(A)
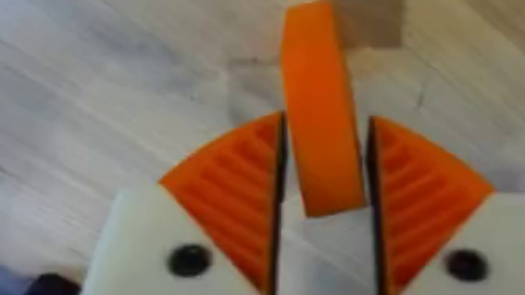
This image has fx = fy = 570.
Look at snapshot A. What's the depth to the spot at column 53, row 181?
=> 0.288 m
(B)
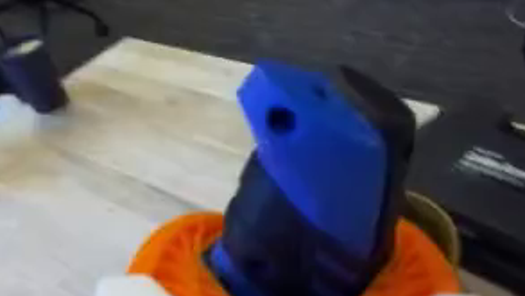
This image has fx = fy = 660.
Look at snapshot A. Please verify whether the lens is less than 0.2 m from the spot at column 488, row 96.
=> nope
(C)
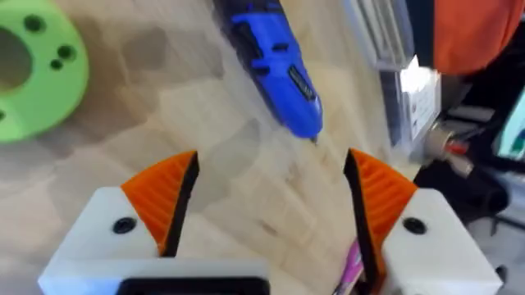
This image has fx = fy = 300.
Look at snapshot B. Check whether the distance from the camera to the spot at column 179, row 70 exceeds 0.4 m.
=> yep
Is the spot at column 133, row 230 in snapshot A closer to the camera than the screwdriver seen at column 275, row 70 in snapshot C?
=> yep
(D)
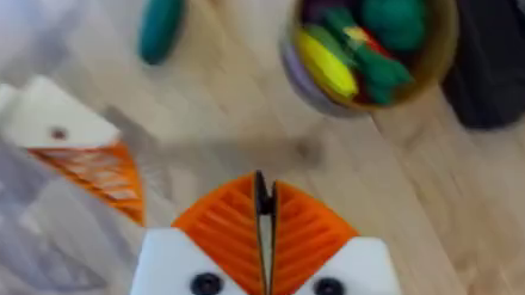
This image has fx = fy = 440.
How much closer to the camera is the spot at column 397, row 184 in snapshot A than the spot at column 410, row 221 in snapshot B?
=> 0.368 m
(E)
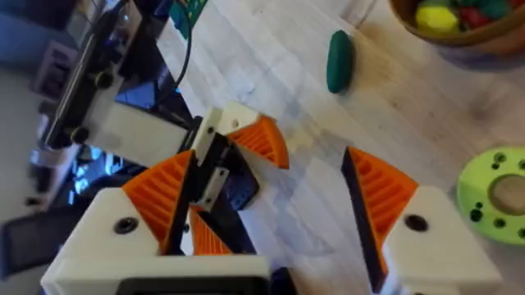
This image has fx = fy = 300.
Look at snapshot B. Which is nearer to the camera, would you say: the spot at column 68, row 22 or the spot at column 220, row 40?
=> the spot at column 220, row 40
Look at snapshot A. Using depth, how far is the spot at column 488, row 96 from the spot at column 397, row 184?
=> 0.106 m
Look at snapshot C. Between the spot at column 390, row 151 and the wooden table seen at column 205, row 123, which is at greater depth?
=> the spot at column 390, row 151
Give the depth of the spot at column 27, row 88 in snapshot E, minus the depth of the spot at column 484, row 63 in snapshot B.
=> -0.454 m
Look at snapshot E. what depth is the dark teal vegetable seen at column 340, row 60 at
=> 0.409 m
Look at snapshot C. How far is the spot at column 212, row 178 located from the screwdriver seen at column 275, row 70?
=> 0.119 m
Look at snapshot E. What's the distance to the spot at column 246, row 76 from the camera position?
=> 0.590 m
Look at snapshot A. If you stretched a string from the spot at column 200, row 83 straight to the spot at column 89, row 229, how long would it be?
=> 0.103 m
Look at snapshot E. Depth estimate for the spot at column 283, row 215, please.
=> 0.478 m
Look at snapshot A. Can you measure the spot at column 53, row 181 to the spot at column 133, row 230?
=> 0.150 m
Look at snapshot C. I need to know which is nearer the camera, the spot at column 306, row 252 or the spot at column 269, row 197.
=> the spot at column 269, row 197
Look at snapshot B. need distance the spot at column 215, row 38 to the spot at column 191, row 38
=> 0.145 m
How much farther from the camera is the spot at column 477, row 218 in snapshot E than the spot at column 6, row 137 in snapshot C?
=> 0.137 m
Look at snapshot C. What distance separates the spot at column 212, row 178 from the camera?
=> 0.289 m
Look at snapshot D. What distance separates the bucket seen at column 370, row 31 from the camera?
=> 0.386 m
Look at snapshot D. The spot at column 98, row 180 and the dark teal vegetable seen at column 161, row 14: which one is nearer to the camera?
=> the spot at column 98, row 180
